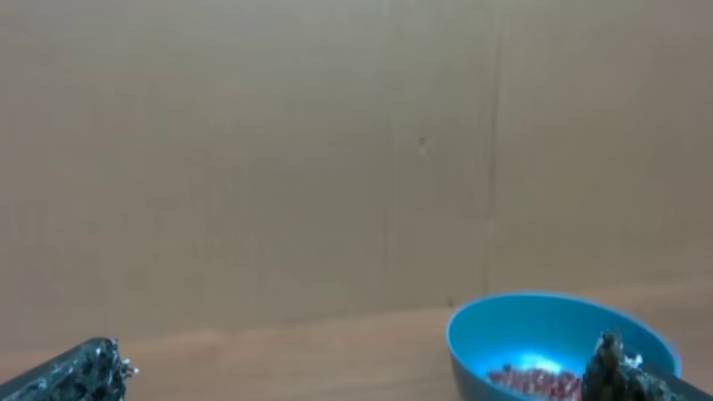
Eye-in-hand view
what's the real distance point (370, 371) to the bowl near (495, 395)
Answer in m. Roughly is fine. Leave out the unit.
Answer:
0.22
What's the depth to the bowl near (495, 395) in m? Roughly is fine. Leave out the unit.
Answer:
0.33
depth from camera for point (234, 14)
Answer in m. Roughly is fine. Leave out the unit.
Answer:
0.55
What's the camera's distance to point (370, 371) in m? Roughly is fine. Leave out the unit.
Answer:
0.53
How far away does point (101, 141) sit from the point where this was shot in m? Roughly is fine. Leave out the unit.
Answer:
0.56
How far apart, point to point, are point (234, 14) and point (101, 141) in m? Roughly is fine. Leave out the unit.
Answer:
0.21
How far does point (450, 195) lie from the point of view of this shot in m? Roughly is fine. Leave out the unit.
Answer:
0.65
